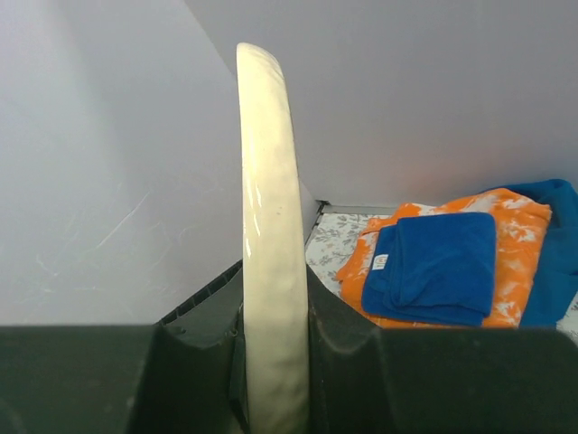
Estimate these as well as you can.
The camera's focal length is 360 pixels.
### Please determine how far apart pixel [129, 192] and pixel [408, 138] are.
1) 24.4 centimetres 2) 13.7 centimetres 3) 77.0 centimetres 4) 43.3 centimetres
4) 43.3 centimetres

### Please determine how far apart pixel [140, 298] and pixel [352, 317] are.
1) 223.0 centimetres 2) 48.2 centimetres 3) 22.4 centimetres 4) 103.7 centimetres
2) 48.2 centimetres

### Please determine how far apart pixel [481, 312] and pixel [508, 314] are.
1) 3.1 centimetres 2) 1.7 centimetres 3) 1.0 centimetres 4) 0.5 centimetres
1) 3.1 centimetres

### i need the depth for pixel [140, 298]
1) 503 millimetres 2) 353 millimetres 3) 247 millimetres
1) 503 millimetres

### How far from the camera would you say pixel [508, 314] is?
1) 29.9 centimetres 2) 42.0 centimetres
2) 42.0 centimetres

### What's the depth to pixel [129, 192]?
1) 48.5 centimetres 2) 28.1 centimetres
1) 48.5 centimetres

